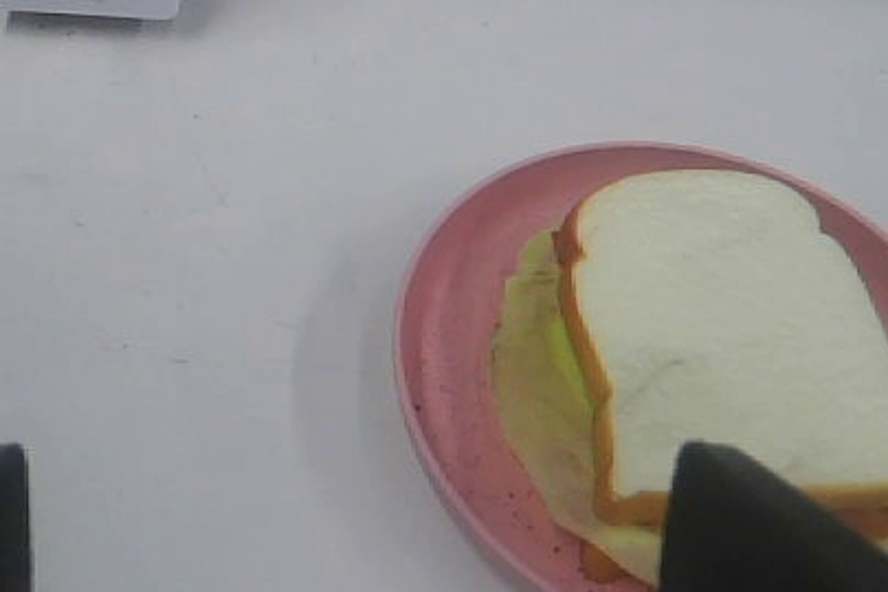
| lateral gap from the fingertips to the round pink plate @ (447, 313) | 4.3 cm right |
| the sandwich left or right of hand | right |
| the sandwich ahead of fingertips along the tool axis | 23.4 cm |
| approach-axis distance from the jaw tips to the round pink plate | 28.1 cm |
